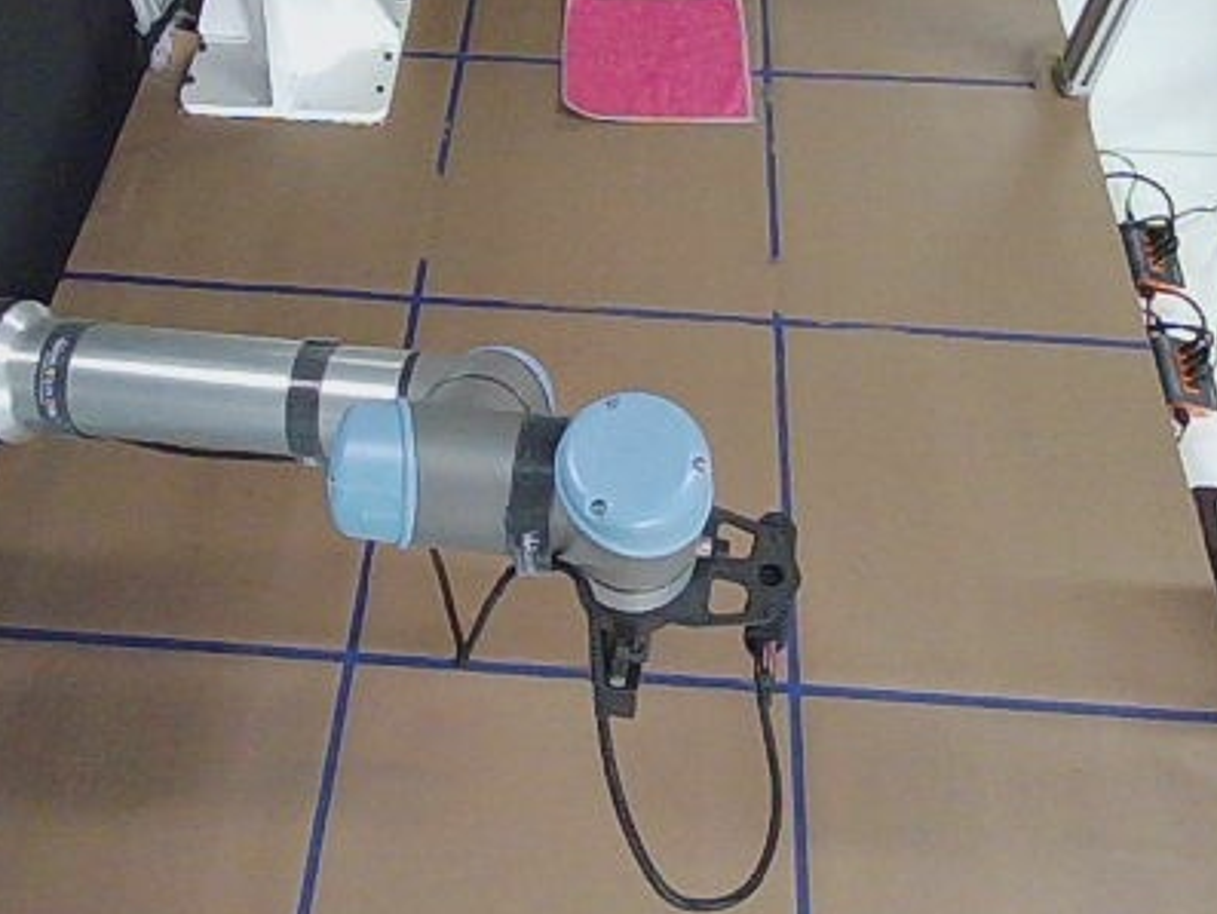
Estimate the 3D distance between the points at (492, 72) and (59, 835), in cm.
97.4
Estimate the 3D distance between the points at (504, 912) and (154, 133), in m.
0.977
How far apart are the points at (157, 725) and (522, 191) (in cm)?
69.4
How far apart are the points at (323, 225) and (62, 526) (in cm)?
43.2
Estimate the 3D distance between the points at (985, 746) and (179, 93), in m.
1.168
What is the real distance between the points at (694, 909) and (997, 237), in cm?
80.3
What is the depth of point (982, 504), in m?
1.111
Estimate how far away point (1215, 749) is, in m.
0.972
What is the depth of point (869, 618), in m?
1.040
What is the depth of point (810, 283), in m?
1.264
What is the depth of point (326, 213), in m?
1.322
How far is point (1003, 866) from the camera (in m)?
0.920
